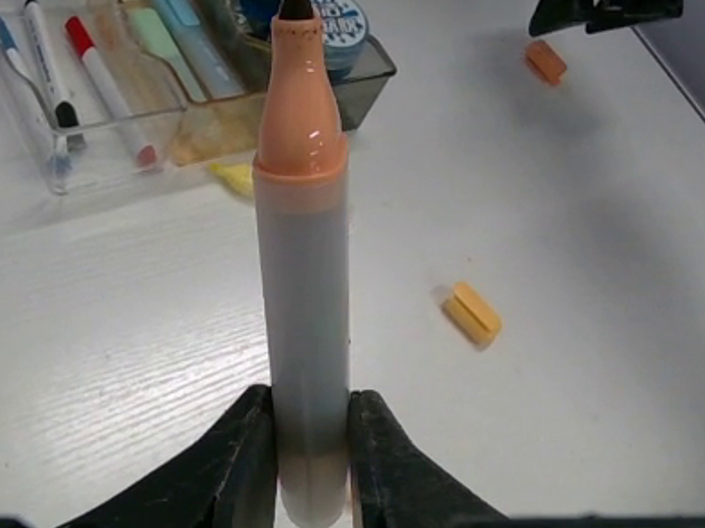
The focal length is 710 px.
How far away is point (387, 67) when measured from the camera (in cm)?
51.0

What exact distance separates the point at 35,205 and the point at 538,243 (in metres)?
0.369

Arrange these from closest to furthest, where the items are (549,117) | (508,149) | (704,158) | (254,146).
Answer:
1. (254,146)
2. (508,149)
3. (549,117)
4. (704,158)

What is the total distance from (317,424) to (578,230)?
50.4 cm

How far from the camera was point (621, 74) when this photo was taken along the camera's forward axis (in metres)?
0.744

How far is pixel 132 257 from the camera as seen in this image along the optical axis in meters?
0.425

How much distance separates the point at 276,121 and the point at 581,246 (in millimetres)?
517

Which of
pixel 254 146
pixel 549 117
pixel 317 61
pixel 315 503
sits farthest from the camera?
pixel 549 117

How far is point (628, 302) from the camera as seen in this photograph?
570mm

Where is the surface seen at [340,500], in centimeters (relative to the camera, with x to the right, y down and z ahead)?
(-0.1, 2.9, 8.4)

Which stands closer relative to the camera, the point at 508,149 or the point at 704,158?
the point at 508,149

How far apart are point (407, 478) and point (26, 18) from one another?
0.490 metres

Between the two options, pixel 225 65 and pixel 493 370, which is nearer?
pixel 493 370

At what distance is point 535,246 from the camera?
0.563m

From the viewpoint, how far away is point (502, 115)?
634mm

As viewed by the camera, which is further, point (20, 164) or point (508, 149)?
point (508, 149)

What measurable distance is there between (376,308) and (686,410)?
26.0 cm

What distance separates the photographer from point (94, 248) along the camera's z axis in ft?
1.376

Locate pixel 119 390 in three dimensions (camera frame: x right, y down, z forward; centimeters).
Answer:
(-12.8, 7.0, 37.9)

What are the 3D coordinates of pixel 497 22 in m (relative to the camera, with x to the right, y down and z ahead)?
(0.141, -0.234, 0.707)

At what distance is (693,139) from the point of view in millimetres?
734

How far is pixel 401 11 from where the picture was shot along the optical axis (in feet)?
2.162

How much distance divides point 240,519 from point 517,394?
42.6cm
